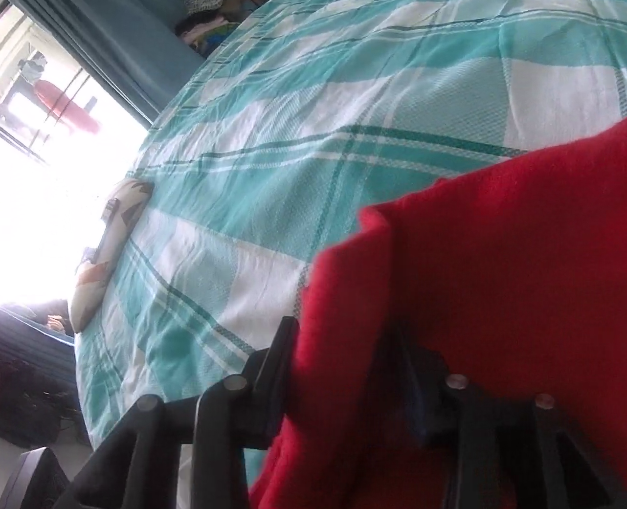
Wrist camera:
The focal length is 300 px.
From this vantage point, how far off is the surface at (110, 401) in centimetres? 31.6 cm.
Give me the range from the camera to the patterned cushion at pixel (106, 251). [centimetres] 56.3 cm.
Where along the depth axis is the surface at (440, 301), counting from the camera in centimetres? 11.1 cm.
